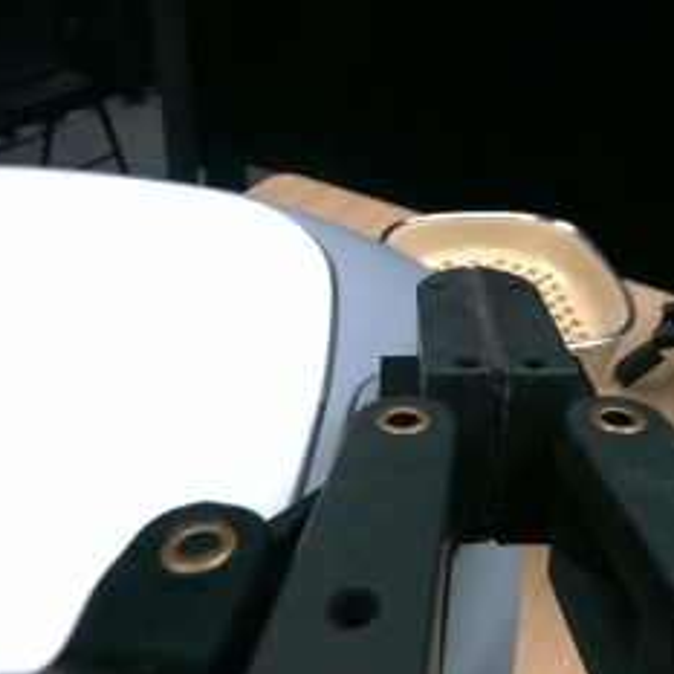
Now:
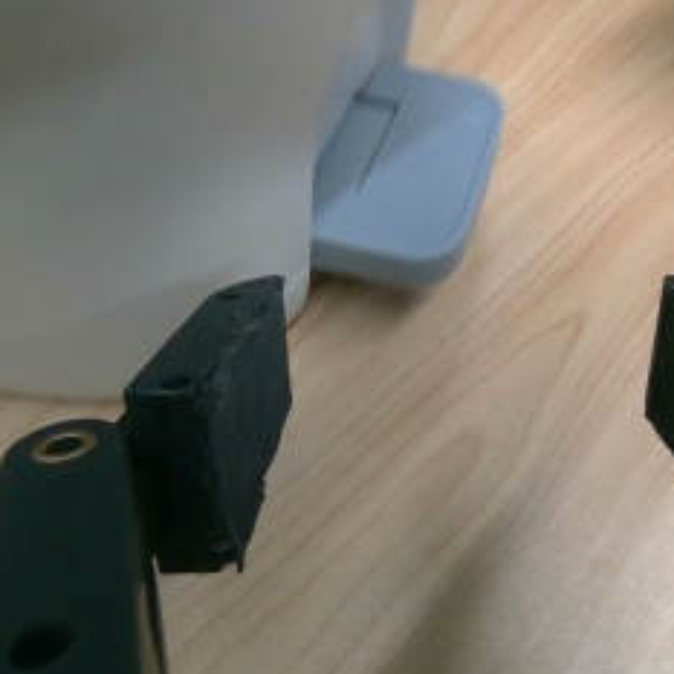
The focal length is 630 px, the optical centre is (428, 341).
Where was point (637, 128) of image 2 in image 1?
[530, 657]
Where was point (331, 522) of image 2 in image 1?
out of view
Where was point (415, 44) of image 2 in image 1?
hidden
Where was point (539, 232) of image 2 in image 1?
out of view
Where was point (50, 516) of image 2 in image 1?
on the gripper
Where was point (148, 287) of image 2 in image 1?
out of view
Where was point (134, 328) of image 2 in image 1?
out of view
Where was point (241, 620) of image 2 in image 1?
out of view
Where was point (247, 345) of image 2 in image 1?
on the gripper
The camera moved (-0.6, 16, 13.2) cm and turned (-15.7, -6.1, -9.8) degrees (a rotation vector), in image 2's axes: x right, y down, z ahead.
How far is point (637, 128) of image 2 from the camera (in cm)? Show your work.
In image 1: (530, 657)
Lens distortion: small
Without the rotation = (530, 657) rotated by (15.7, 6.1, 9.8) degrees = (550, 484)
Disparity in y = 484 − 128 = 356 px
Pixels from centre = 484 − 341 = 143 px
Depth = (focal length × move down − pixels from centre × move ahead) / disparity = (630 × 16 − 143 × 13.2) / 356 = (10080 − 1887.6) / 356 = 8192.4 / 356 = 23.0 cm
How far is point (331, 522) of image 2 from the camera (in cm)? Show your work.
In image 1: out of view, so can't triangulate
Depth by eye ≈ 13.9 cm
